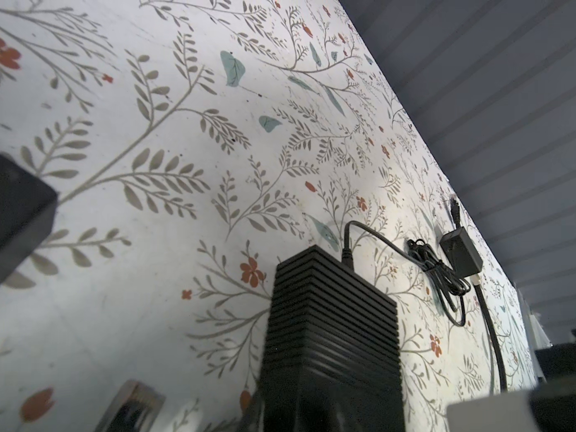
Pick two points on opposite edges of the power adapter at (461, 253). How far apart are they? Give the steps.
Real size ≈ 5.4 cm
Edge pixels: (450, 232), (473, 275)
Size in pixels = √((473 - 450)² + (275 - 232)²) = 49 px
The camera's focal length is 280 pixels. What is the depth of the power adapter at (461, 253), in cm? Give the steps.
Depth = focal length · real size / size in pixels = 280 · 5.4 / 49 = 30.9 cm
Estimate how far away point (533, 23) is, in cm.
40.1
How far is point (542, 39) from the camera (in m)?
0.405
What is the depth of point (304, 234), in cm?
17.0
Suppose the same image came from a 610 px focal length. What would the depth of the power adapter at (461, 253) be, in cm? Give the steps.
Depth = focal length · real size / size in pixels = 610 · 5.4 / 49 = 67.2 cm
